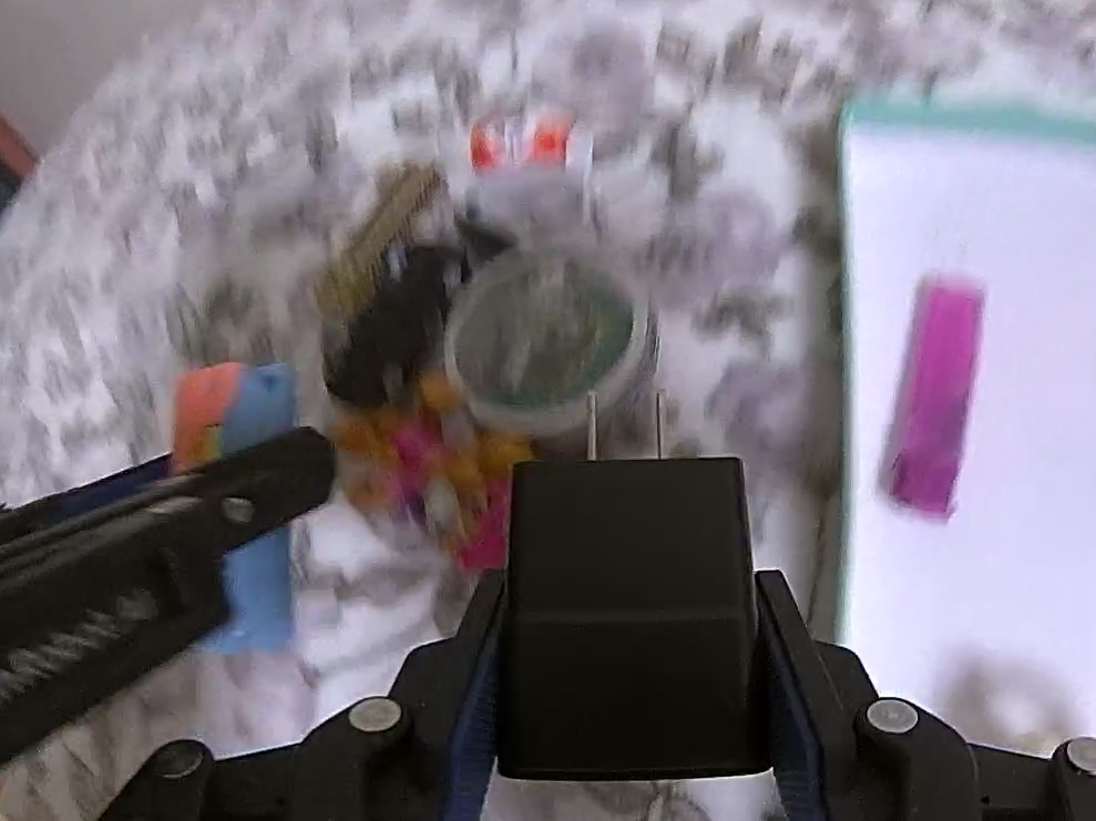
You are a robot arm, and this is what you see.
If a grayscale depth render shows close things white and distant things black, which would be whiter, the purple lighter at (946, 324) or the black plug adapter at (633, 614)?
the black plug adapter
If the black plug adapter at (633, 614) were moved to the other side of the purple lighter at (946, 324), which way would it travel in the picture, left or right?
right
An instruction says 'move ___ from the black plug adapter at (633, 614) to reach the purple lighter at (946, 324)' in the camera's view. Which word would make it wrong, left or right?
left
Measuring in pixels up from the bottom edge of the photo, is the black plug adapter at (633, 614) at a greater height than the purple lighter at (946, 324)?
no
